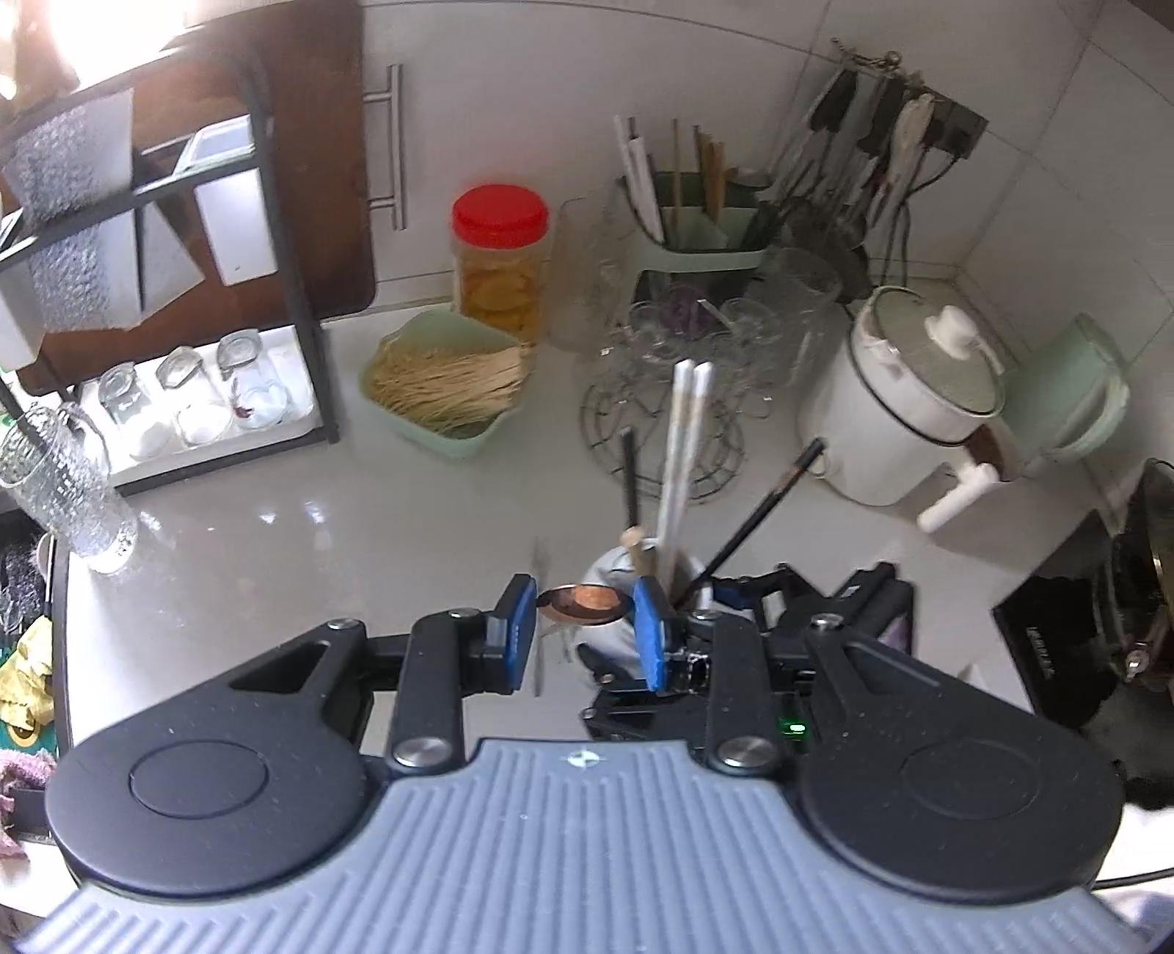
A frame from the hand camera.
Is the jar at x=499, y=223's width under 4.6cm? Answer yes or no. No
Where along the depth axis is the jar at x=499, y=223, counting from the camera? ~46cm
